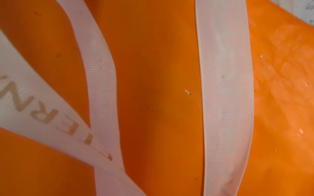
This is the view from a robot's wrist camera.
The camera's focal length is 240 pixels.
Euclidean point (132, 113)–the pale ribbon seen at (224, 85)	5.0 cm
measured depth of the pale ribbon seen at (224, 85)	11.5 cm
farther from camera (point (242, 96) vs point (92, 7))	point (92, 7)
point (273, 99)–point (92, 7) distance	10.2 cm
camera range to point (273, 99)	10.8 cm
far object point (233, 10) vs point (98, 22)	point (98, 22)
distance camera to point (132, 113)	13.2 cm
